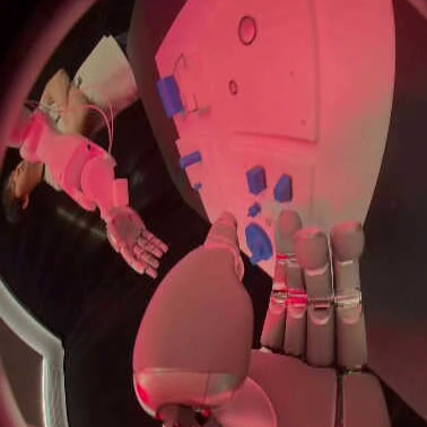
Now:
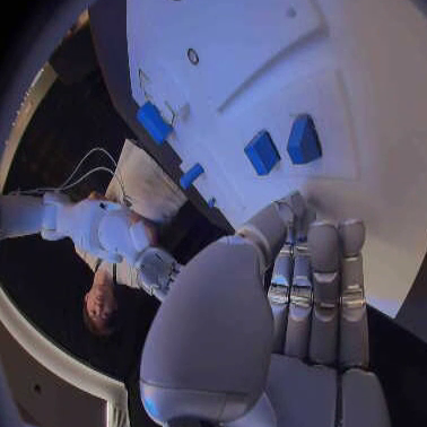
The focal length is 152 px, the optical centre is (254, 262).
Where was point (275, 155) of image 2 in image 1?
[264, 185]
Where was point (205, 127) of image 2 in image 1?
[217, 132]
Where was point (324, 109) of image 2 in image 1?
[301, 179]
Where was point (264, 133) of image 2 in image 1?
[262, 170]
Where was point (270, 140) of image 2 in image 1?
[264, 175]
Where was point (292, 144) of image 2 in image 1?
[277, 187]
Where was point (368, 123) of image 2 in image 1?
[322, 198]
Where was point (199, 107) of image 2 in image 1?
[219, 118]
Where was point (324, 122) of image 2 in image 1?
[298, 186]
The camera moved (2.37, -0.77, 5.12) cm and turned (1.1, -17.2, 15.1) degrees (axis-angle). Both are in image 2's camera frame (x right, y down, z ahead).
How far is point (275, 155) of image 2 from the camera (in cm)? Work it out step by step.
In image 1: (264, 185)
Lens distortion: too large to triangulate
Depth by eye ≈ 9.7 cm
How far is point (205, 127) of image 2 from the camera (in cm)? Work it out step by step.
In image 1: (217, 132)
Lens distortion: too large to triangulate
Depth by eye ≈ 13.4 cm
